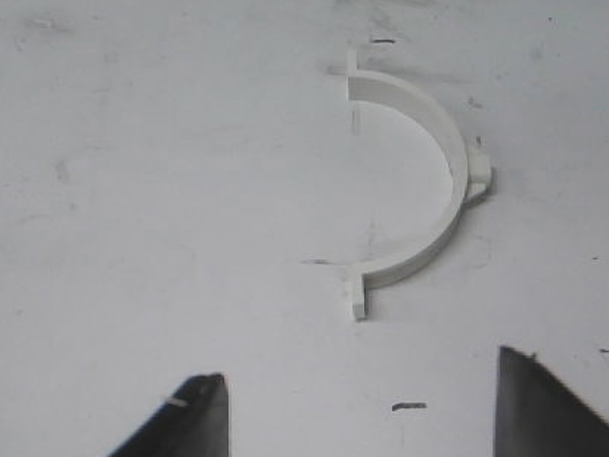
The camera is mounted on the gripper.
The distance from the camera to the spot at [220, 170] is 39cm.
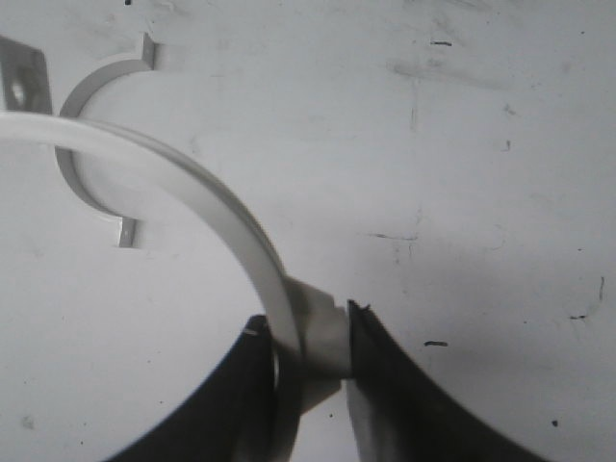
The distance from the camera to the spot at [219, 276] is 34cm.
